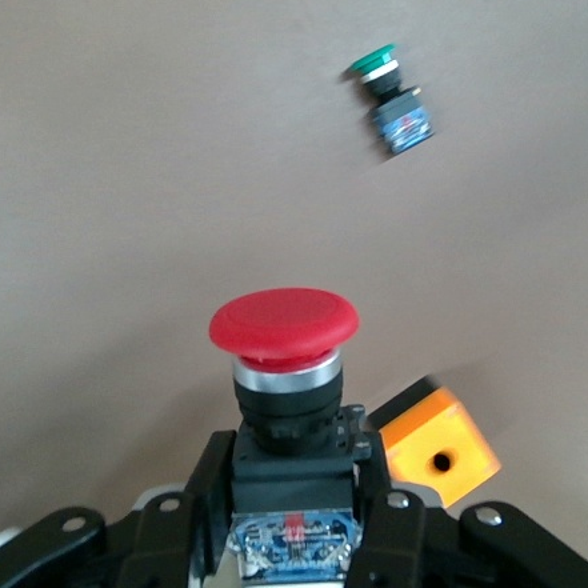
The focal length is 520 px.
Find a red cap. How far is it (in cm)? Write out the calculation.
Position in the image: (280, 328)
Opposite edges: (210, 330), (355, 330)
Span in the image = 355 - 210 = 145 px
Physical span ≈ 3.6 cm
Distance from the camera = focal length * physical span / span in the image = 520 * 3.6 / 145 = 12.9 cm
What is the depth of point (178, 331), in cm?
42.2
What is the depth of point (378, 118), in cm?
40.3
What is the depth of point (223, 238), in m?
0.416
